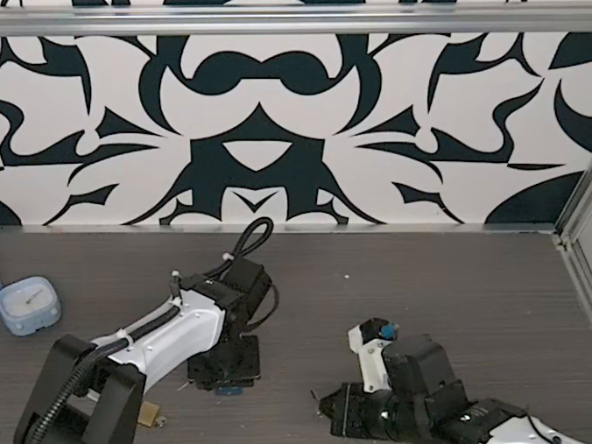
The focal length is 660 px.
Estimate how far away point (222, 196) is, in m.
1.235
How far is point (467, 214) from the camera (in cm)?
128.2
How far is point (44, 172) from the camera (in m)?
1.181
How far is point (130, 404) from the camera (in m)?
0.587
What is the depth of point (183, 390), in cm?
102.2
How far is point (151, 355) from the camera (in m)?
0.632
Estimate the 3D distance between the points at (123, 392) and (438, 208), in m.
0.894
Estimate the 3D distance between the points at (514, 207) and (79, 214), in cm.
82.0
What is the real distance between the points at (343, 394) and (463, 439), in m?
0.176
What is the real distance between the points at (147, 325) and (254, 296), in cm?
23.9
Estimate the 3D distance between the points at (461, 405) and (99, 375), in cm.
37.9
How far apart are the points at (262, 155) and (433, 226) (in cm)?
37.6
